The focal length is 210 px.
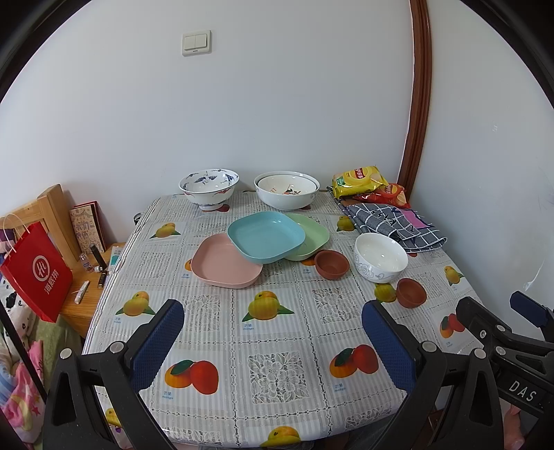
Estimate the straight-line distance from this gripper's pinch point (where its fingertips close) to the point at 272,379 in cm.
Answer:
20.1

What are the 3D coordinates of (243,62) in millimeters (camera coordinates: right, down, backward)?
(-93, -545, -477)

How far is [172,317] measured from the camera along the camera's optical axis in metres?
0.093

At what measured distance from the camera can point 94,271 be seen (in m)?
0.583

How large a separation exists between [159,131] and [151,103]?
4.17 inches

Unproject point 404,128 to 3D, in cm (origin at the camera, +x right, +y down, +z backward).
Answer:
(52.2, -45.2, -64.7)

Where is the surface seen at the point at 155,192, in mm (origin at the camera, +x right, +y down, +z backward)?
(-426, -176, -675)

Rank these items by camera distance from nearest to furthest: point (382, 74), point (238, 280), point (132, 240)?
point (238, 280), point (132, 240), point (382, 74)

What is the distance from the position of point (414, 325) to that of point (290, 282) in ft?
0.852

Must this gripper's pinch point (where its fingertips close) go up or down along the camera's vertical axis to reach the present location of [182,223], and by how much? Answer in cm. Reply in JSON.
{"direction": "up", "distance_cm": 8.4}

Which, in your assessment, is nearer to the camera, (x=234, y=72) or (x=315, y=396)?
(x=315, y=396)

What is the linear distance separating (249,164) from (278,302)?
491 mm

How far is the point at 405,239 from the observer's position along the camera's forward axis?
47.5cm

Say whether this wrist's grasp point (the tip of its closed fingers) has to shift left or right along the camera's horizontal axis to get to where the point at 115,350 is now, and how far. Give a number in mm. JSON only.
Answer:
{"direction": "left", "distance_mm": 63}

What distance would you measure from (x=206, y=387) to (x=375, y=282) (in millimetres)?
352

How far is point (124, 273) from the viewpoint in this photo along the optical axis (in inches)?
15.17

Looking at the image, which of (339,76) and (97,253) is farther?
(97,253)

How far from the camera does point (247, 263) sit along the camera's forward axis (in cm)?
42.3

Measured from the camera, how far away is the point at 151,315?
0.317m

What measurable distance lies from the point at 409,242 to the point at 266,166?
0.509 m

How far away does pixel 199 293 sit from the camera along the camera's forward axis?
0.369m

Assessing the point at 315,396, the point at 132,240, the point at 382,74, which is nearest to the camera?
the point at 315,396

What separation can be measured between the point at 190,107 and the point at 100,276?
65.2 cm

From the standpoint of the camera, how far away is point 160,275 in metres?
0.395

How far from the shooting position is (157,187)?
665mm

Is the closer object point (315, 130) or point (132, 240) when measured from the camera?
point (132, 240)

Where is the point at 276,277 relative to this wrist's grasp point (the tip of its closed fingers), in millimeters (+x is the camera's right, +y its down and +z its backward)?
(6, 35, -283)
